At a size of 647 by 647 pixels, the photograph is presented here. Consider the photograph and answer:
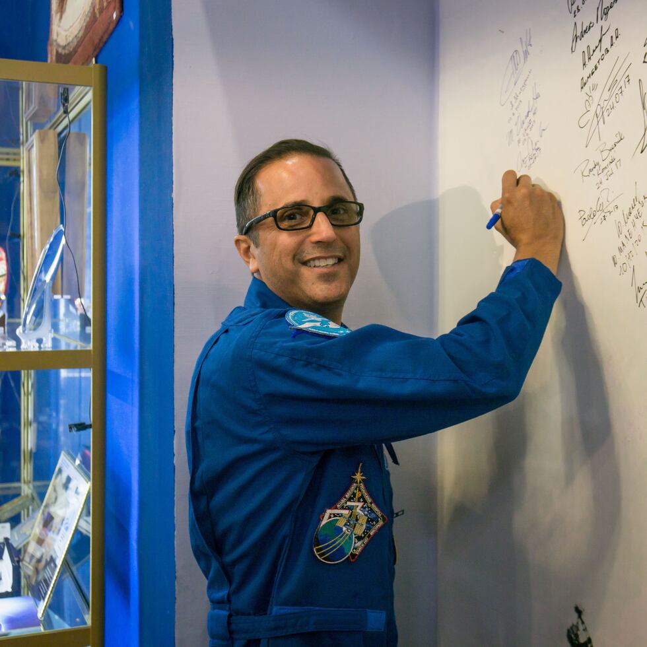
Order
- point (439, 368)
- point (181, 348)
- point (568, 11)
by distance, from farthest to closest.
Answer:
point (181, 348) > point (568, 11) > point (439, 368)

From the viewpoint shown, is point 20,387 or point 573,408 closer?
point 573,408

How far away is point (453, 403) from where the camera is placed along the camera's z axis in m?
1.05

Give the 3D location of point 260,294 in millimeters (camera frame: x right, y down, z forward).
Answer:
(-114, -52, 1295)

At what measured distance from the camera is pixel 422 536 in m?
1.72

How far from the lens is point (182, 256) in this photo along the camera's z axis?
4.88 ft

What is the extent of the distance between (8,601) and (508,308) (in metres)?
1.30

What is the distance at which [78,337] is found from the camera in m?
1.58

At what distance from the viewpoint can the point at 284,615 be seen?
1123 mm

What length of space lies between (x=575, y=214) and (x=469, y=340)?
0.35m

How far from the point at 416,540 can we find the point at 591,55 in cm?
113

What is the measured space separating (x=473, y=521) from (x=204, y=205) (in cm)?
90

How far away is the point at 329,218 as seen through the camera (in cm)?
130

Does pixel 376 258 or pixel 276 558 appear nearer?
pixel 276 558

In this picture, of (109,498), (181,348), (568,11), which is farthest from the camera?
(109,498)

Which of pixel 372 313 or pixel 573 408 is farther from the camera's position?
pixel 372 313

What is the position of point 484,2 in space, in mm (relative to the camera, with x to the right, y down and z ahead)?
(336, -671, 1495)

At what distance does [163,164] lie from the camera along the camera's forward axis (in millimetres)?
1484

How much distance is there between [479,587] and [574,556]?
35 cm

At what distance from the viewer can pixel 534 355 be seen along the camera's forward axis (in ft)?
3.66

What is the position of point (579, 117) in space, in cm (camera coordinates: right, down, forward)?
(44, -35, 122)

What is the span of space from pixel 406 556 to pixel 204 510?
680 millimetres

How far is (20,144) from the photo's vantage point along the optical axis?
1.57 metres
